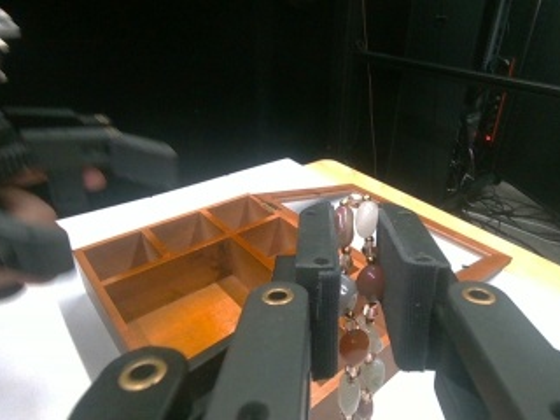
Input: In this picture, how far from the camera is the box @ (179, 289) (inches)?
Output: roughly 14.7 in
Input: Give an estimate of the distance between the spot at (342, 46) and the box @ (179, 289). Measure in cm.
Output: roughly 132.1 cm
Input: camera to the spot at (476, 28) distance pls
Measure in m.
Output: roughly 1.356 m
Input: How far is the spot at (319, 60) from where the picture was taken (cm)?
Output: roughly 147.1 cm
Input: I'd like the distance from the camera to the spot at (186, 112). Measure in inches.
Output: roughly 47.9 in
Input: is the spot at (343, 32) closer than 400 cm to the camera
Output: yes
